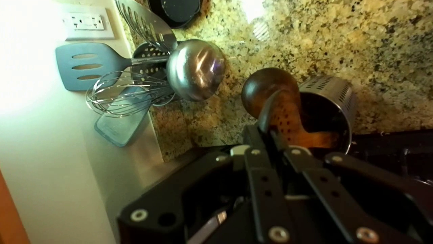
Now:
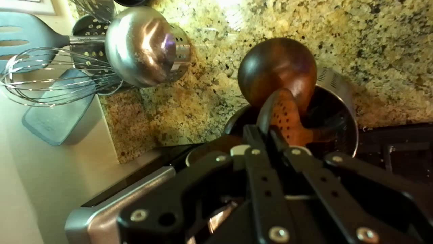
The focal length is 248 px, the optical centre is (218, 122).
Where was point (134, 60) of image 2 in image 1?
[190, 82]
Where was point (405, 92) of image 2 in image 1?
[419, 101]
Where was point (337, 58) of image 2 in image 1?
[356, 71]
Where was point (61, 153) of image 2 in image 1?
[122, 152]
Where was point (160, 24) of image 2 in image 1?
[209, 53]
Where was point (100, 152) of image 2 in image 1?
[149, 152]
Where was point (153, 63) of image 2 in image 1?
[204, 84]
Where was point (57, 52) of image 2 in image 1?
[121, 73]
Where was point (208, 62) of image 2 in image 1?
[240, 74]
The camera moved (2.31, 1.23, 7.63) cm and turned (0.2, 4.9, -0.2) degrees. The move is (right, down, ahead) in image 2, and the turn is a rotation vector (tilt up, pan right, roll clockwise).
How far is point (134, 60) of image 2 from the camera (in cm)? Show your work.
Match in image 1: (190, 82)
Lens distortion: small
Corrected for the turn = (190, 82) rotated by (-0.2, -4.9, 0.2) degrees = (168, 82)
Disparity in x = 168 - 134 = 34 px
Pixels from centre = 168 - 218 = -50 px
Depth = (focal length * move right - pixels from centre * move ahead) / disparity = (248 * 2.31 - (-50) * 7.63) / 34 = (572.88 - (-381.5)) / 34 = 954.38 / 34 = 28.1 cm
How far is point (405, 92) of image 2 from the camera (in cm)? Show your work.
Match in image 1: (419, 101)
Lens distortion: small
Corrected for the turn = (419, 101) rotated by (-0.2, -4.9, 0.2) degrees = (386, 104)
Disparity in x = 386 - 405 = -19 px
Pixels from centre = 386 - 218 = 168 px
Depth = (focal length * move right - pixels from centre * move ahead) / disparity = (248 * 2.31 - 168 * 7.63) / (-19) = (572.88 - 1281.84) / (-19) = -708.96 / (-19) = 37.3 cm
